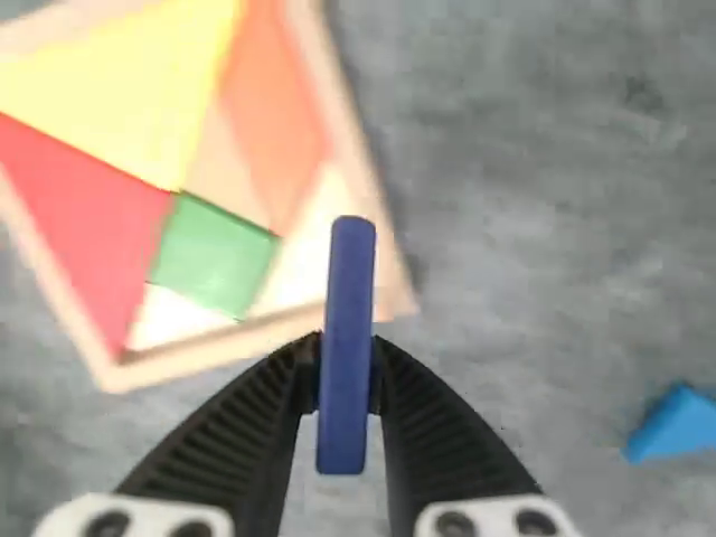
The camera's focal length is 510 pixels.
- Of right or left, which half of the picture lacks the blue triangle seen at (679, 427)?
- Left
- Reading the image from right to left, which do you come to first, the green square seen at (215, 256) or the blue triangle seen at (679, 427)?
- The blue triangle
